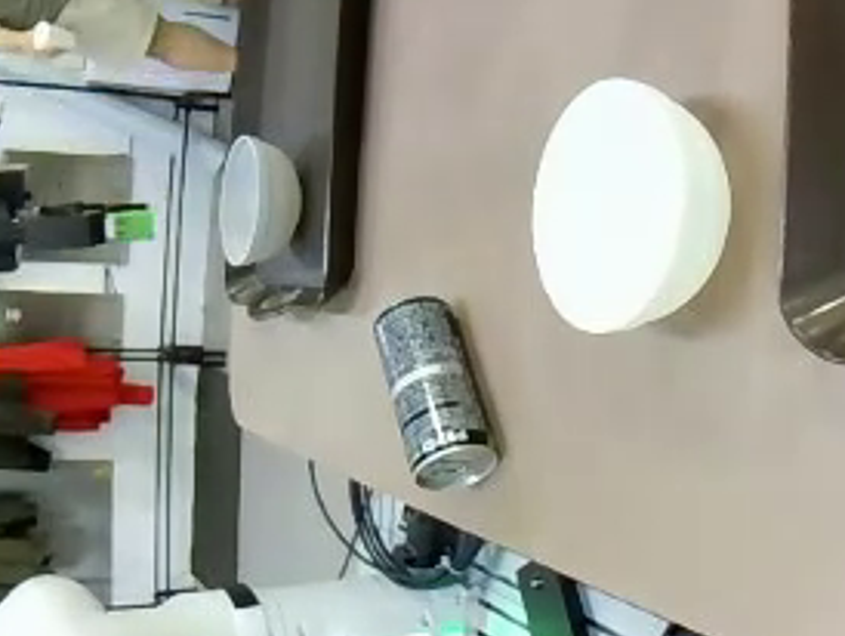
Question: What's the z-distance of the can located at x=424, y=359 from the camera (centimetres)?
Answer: Roughly 66cm.

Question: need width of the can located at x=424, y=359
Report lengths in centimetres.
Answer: The can located at x=424, y=359: about 5cm.

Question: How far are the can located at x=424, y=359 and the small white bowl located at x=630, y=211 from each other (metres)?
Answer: Looks like 0.23m.

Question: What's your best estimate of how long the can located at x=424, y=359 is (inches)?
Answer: I'd guess 5in.

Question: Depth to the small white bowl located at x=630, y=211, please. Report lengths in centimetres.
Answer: That's 47cm.

